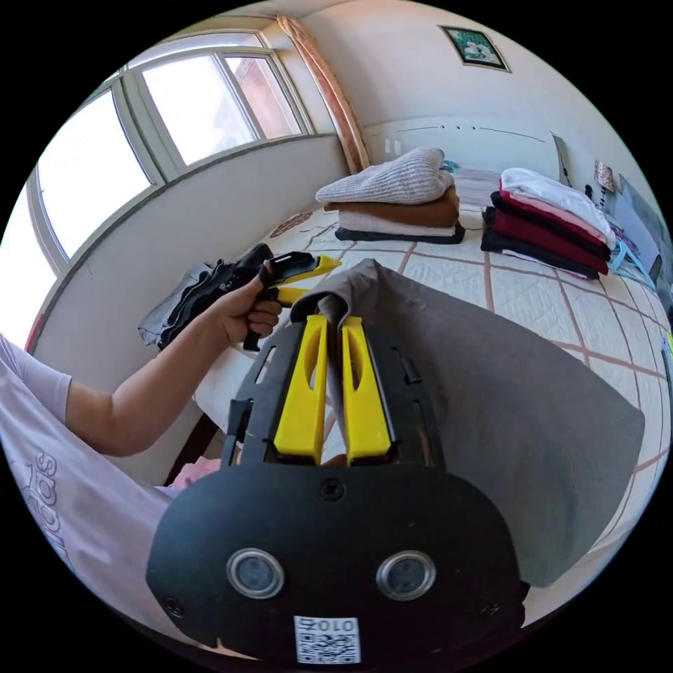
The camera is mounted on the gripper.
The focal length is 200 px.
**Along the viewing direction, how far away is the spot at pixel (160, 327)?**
14.3 in.

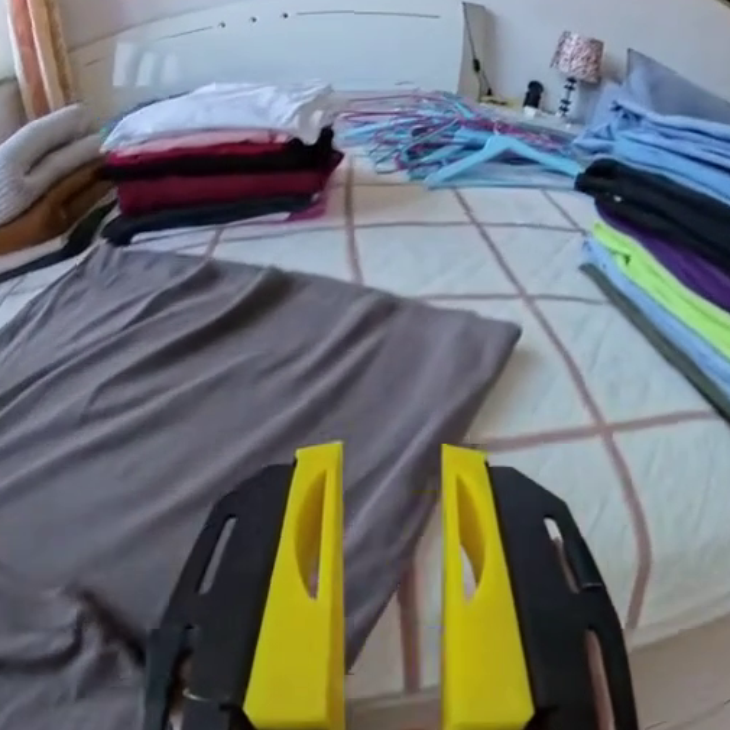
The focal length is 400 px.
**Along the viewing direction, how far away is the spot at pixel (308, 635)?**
2.4 in.

